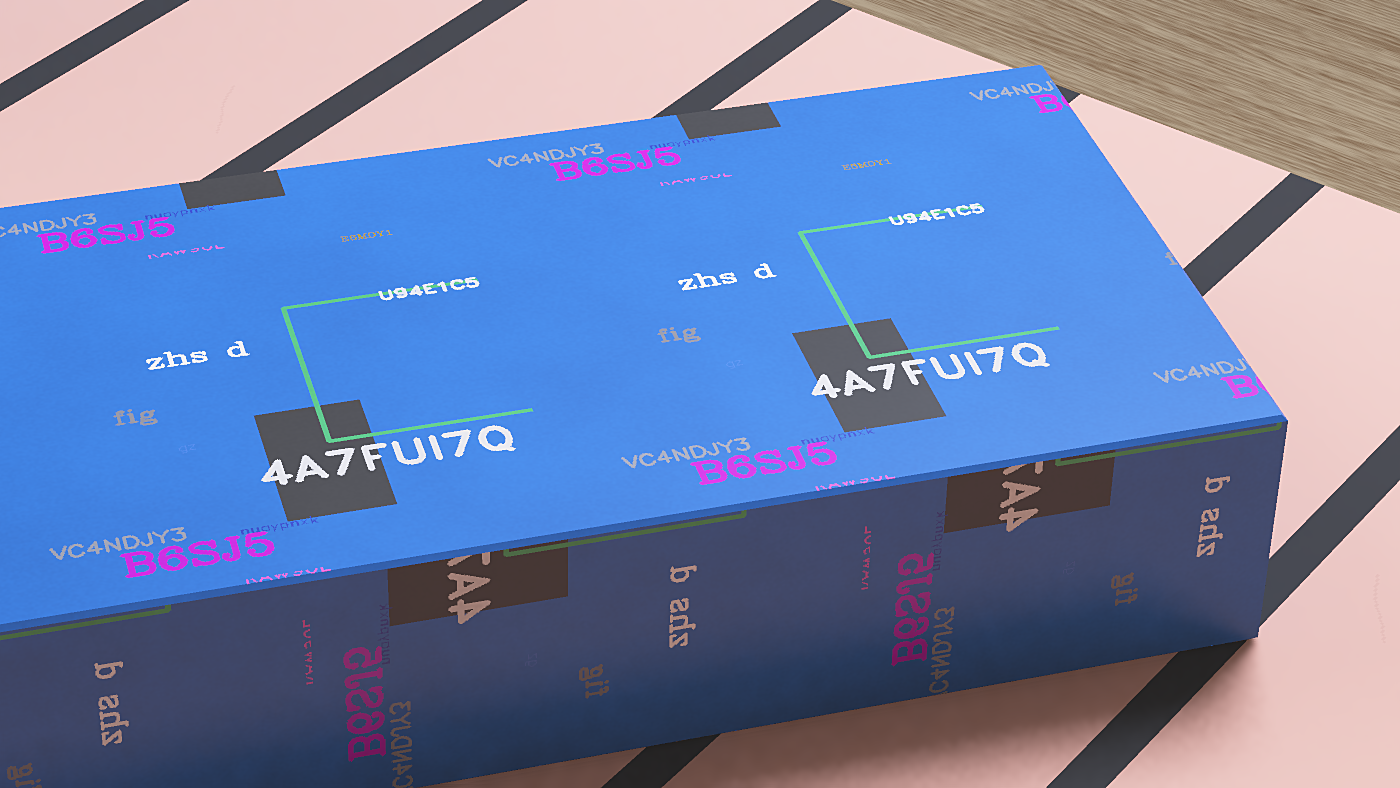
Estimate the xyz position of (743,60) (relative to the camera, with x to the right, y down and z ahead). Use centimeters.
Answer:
(0.9, -6.7, 74.5)

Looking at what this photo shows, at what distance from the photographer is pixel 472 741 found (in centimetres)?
56.6

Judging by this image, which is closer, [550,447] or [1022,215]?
[550,447]

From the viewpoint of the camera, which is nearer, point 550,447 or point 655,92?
point 550,447

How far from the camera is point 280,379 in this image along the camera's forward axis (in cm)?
57.8

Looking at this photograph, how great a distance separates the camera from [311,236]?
61.0 cm

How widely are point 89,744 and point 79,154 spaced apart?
19.6 centimetres

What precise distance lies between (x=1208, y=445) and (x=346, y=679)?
5.41 inches

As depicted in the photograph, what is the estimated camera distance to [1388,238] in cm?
69.8

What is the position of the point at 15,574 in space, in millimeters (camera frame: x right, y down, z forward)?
(-99, 26, 538)

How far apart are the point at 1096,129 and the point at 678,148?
0.406ft

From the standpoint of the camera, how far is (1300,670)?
59.6 centimetres

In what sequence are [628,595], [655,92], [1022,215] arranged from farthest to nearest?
[655,92], [1022,215], [628,595]

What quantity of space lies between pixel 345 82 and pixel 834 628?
0.210 m

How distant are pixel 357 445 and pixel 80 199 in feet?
0.275

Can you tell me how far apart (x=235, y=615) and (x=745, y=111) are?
0.501 ft

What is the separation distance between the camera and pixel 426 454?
56.3 cm

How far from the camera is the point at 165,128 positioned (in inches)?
28.38

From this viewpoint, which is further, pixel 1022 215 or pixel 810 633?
pixel 1022 215

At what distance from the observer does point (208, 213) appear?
2.019 ft

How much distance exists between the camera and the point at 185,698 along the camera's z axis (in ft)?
1.790

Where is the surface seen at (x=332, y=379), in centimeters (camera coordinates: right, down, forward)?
(-5.7, -0.2, 57.8)

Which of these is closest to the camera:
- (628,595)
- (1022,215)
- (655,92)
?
(628,595)
